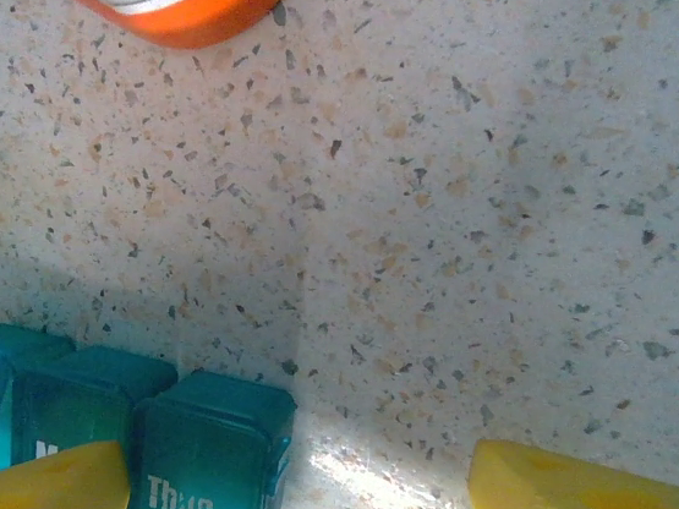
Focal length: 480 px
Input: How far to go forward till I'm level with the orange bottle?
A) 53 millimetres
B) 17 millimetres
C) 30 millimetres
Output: C
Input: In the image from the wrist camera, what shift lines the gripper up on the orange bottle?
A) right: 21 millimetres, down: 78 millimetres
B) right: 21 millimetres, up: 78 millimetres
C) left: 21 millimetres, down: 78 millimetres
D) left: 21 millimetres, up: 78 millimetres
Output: D
